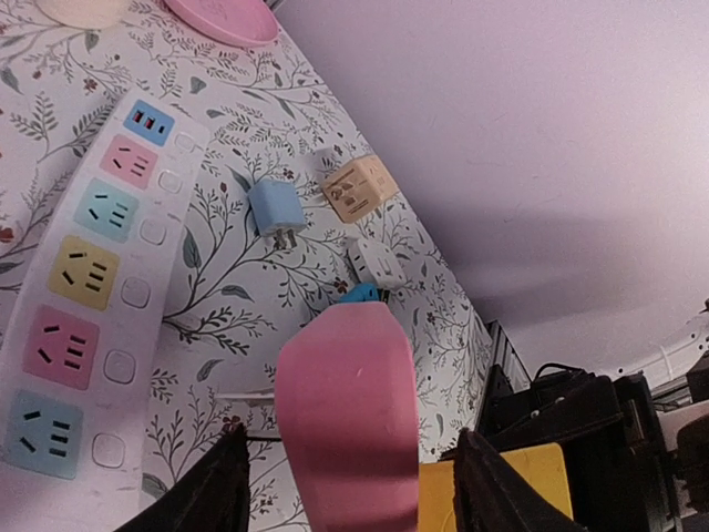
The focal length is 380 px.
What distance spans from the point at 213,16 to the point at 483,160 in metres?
0.45

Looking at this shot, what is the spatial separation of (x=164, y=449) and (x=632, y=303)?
0.69 m

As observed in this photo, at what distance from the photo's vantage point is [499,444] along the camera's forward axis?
5.11 inches

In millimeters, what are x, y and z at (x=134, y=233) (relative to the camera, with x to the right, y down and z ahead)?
(-124, -16, 192)

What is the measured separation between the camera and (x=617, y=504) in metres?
0.10

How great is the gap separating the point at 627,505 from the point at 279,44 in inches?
24.66

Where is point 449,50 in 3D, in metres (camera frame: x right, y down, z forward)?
(0.154, -0.329, 0.516)

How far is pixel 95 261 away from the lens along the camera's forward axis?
167 millimetres

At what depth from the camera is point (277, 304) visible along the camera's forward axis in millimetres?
293

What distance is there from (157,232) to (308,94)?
0.37 m

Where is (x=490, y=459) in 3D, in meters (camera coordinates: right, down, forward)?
(0.032, 0.046, 0.075)

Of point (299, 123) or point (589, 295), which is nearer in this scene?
point (299, 123)

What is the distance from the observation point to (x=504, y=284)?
0.62m

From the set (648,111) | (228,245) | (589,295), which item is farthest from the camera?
(589,295)

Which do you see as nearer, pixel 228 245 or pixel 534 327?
pixel 228 245

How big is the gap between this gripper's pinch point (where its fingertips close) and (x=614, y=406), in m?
0.12

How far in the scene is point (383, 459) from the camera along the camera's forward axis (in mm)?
77

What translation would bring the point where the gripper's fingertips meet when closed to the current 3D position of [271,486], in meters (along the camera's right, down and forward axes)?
(-0.052, 0.096, 0.120)

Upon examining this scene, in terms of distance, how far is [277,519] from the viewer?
0.20 metres

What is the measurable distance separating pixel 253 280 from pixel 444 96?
443 millimetres

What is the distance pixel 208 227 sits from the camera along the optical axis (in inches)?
10.73

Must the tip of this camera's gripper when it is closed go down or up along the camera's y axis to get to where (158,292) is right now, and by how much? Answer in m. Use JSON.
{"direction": "up", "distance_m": 0.034}

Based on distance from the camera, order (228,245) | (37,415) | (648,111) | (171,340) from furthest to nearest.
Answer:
1. (648,111)
2. (228,245)
3. (171,340)
4. (37,415)

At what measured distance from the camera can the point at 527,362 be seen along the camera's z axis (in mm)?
657

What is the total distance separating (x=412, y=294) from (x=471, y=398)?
166 millimetres

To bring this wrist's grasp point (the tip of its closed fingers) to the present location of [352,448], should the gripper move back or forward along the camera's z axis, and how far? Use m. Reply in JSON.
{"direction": "back", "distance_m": 0.020}

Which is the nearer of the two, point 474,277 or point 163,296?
point 163,296
